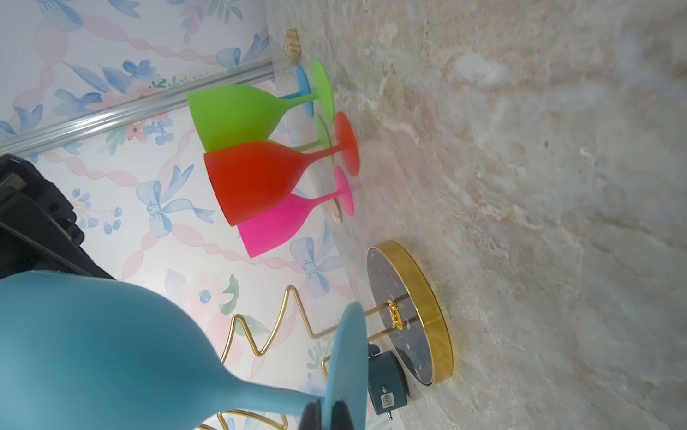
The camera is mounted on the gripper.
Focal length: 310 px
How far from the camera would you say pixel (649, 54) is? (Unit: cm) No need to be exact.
About 10 centimeters from the camera.
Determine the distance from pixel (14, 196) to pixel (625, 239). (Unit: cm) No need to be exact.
Looks like 30 centimeters.
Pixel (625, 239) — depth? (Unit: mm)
Its depth is about 118 millimeters.
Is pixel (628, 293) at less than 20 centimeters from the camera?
yes
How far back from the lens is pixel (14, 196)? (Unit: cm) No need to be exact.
The depth is 17 centimeters.
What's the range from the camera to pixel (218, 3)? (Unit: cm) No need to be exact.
Around 67 centimeters.
